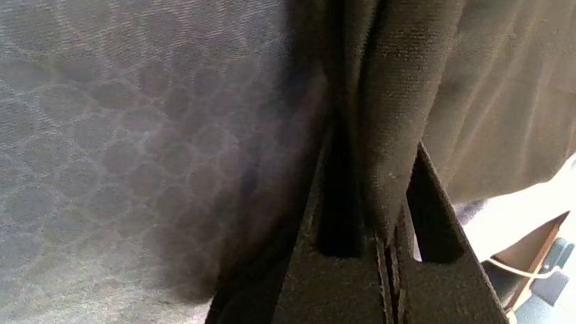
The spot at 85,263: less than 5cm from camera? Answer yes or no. No.
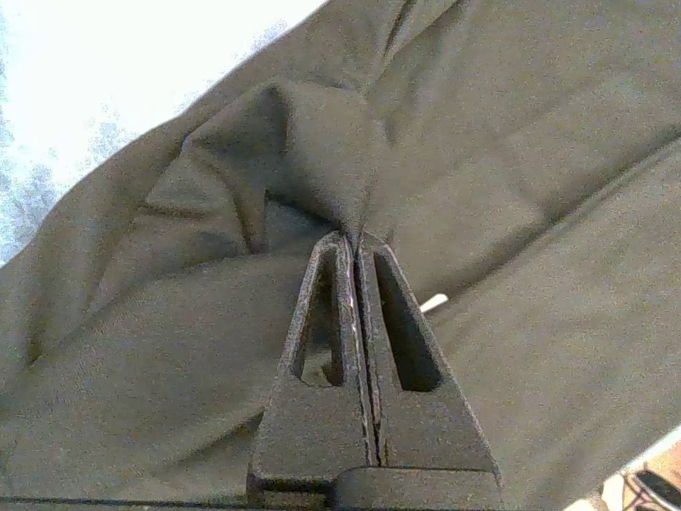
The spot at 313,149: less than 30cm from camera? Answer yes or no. Yes.
